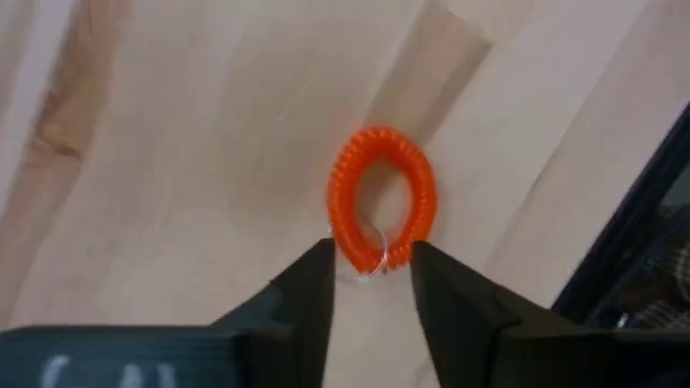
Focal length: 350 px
To point directly at the orange spring keychain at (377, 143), which way does the arm need to shift in the wrist camera view, upward or downward? Answer in a sentence.
To face the orange spring keychain head-on, the arm should shift in its camera frame up.
